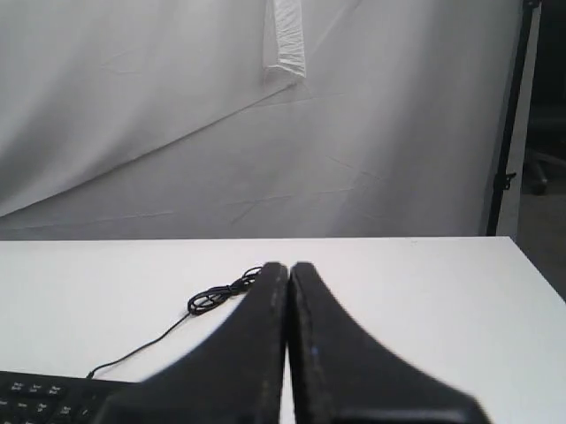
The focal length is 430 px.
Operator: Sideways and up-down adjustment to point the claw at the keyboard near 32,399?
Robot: 22.4 centimeters to the left, 23.7 centimeters down
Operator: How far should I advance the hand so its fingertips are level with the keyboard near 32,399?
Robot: About 20.7 centimeters
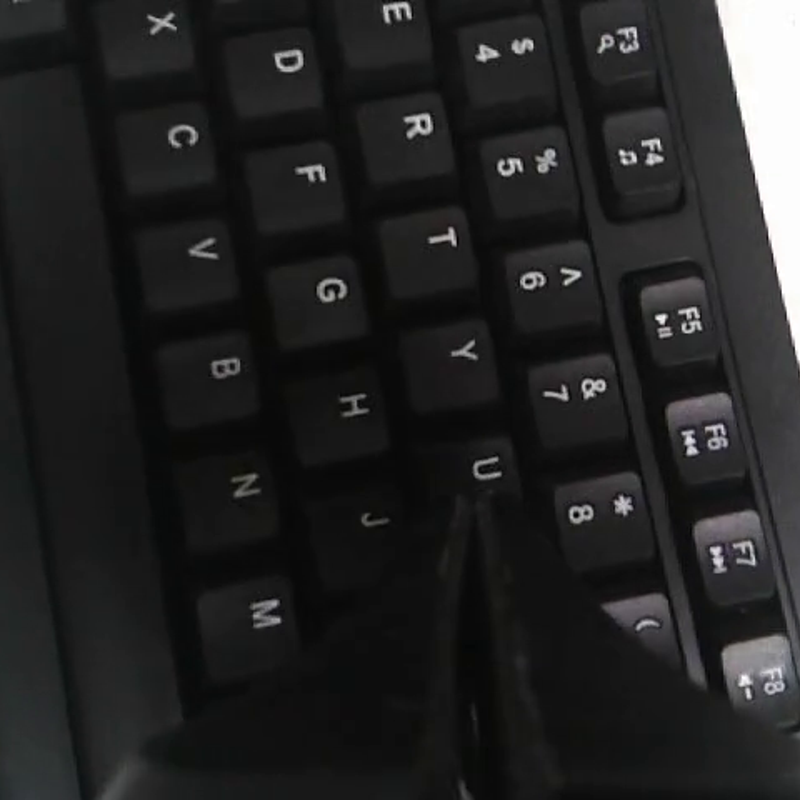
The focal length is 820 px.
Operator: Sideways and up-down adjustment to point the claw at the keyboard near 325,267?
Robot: 2.3 centimeters to the left, 4.2 centimeters up
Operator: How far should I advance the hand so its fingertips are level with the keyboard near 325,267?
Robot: About 2.9 centimeters
